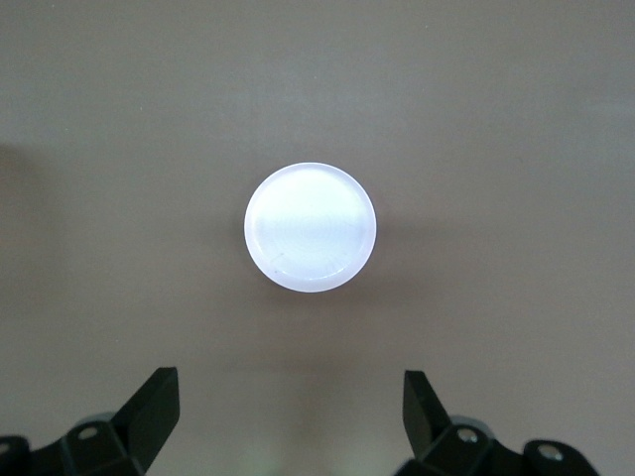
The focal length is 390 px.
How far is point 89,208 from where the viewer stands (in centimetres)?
54.5

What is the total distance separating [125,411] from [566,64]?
0.63 metres

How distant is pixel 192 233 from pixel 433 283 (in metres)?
0.36

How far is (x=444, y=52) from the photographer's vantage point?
0.51 metres

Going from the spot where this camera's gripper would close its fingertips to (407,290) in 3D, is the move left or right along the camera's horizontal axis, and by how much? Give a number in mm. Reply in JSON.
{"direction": "right", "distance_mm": 140}

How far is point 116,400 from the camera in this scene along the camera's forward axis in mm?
603

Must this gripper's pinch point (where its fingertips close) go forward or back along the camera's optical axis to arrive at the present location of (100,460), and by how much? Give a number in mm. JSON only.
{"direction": "back", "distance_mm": 68}

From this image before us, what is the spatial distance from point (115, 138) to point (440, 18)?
465mm

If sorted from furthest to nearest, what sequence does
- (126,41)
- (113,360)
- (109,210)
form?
(113,360)
(109,210)
(126,41)

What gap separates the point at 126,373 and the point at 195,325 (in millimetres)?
139

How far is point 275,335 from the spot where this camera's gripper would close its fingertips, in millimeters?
434

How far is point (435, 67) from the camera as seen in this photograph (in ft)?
1.68

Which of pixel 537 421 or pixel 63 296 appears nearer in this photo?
pixel 63 296

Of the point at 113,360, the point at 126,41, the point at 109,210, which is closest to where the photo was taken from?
the point at 126,41

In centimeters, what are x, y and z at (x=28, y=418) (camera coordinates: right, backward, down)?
(-46.7, -60.9, 28.7)

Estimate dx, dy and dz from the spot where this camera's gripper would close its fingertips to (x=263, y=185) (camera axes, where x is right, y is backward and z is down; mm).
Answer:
(-67, -361, -133)

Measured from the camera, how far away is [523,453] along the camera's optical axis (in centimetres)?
10.0

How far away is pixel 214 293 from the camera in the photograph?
0.57m

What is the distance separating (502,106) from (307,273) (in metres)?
0.36

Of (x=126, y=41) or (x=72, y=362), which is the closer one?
(x=126, y=41)

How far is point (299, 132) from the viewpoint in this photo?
20.72 inches

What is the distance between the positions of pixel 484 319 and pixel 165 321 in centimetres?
48.5

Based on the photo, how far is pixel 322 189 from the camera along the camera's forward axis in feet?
1.75

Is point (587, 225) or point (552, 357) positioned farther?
point (552, 357)

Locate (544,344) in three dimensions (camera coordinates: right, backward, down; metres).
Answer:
(0.348, -0.591, 0.163)

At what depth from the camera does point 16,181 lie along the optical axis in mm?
536

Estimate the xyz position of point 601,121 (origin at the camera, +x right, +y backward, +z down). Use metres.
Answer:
(0.390, -0.526, -0.164)
